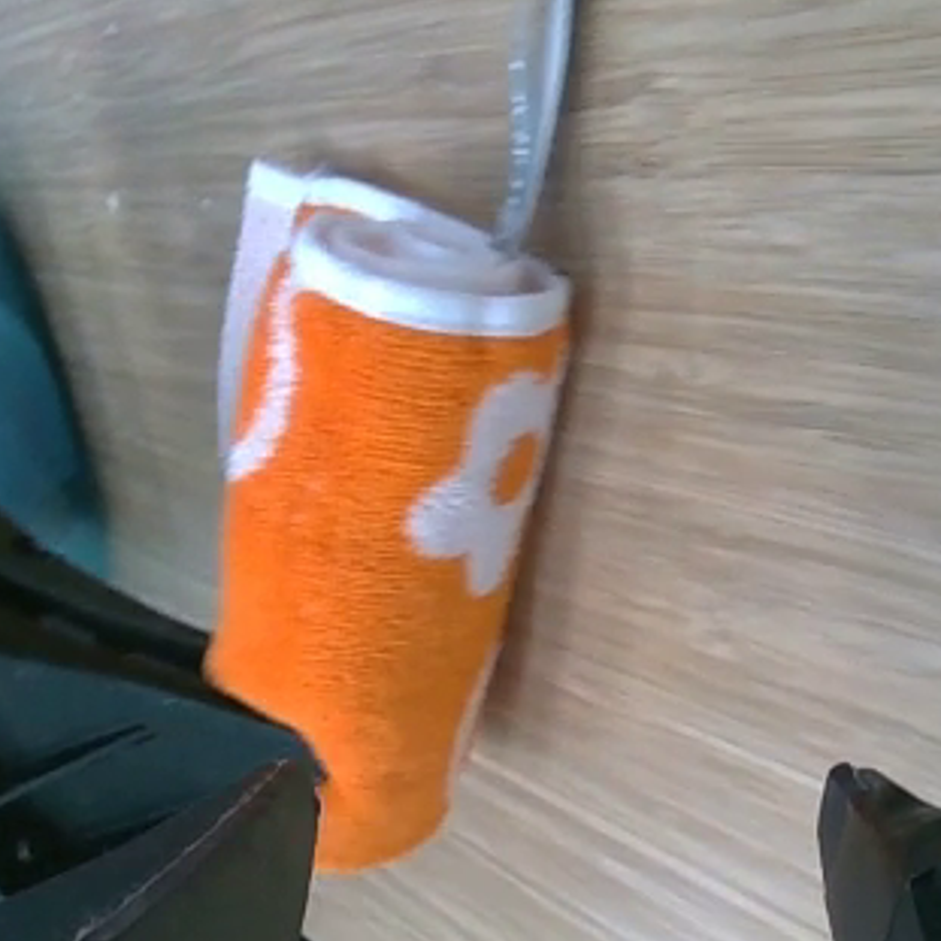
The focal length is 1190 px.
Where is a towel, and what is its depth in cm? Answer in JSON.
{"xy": [394, 349], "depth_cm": 19.6}
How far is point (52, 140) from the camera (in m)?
0.383
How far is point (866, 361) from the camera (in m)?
0.178
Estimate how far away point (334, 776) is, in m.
0.240
